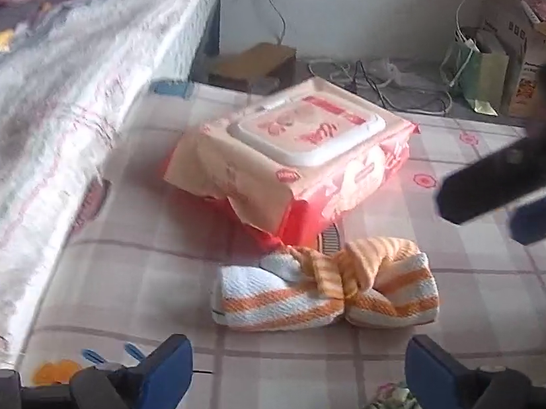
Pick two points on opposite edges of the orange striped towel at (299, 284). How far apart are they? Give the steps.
True size ~ 12.5 cm
Edges: (215, 286), (435, 281)
Size in the image = sqrt((435 - 215)**2 + (286 - 281)**2) = 220 px
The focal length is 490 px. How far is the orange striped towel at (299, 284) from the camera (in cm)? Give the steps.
Distance from the camera = focal length * true size / size in the image = 490 * 12.5 / 220 = 27.8 cm
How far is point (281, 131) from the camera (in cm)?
35.8
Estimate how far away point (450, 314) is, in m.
0.31
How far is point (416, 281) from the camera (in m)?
0.28
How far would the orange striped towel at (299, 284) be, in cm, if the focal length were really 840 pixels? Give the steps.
Distance from the camera = focal length * true size / size in the image = 840 * 12.5 / 220 = 47.7 cm
